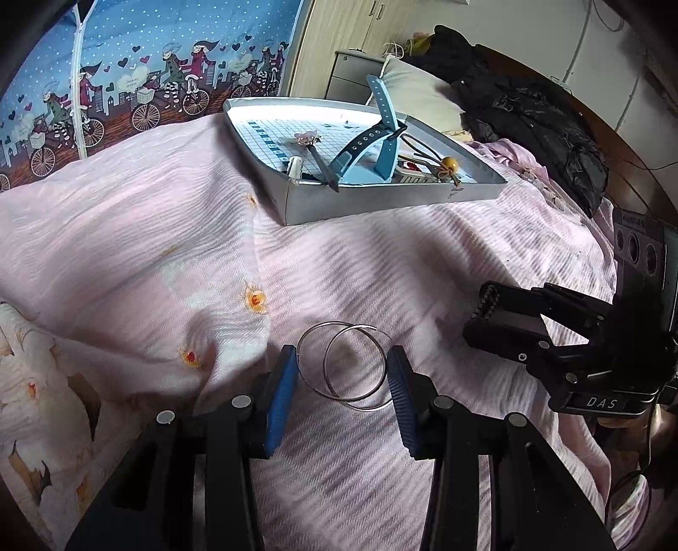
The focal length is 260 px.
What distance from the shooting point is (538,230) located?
0.294m

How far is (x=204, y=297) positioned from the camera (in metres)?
0.119

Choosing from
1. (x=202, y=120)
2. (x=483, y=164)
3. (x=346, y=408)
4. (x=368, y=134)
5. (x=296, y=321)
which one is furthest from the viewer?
(x=483, y=164)

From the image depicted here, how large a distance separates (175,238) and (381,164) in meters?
0.179

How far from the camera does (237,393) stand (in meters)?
0.097

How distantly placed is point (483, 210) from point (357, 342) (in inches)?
10.21

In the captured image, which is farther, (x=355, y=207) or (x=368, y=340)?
(x=355, y=207)

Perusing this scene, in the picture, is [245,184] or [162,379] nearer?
[162,379]

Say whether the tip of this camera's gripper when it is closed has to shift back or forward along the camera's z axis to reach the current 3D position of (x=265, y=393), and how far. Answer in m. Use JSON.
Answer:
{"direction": "back", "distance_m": 0.048}

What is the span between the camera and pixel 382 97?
0.493 ft

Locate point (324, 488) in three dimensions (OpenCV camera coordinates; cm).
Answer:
(-0.6, 8.2, 8.2)

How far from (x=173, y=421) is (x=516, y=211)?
17.92 inches

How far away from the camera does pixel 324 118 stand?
351 millimetres

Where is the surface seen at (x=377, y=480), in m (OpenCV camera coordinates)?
(0.016, 0.084, 0.089)

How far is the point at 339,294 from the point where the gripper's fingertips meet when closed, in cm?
3.7

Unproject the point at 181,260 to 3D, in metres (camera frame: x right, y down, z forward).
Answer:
(-0.088, -0.014, 0.124)

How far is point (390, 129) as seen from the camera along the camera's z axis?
0.179 meters

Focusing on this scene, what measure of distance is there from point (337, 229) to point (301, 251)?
3.5 centimetres

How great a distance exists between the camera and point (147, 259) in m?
0.114

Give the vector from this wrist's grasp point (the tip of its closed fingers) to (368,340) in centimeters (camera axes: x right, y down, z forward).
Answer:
(1.5, -0.6, 0.7)

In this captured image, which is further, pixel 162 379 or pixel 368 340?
pixel 368 340

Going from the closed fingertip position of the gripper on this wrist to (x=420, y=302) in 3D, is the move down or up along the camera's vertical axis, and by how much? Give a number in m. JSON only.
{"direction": "up", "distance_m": 0.024}

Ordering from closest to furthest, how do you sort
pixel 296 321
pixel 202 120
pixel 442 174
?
pixel 296 321, pixel 442 174, pixel 202 120

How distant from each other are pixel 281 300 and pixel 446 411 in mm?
101

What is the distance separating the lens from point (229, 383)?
0.097 m

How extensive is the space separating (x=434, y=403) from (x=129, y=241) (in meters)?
0.179

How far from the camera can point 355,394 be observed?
117mm
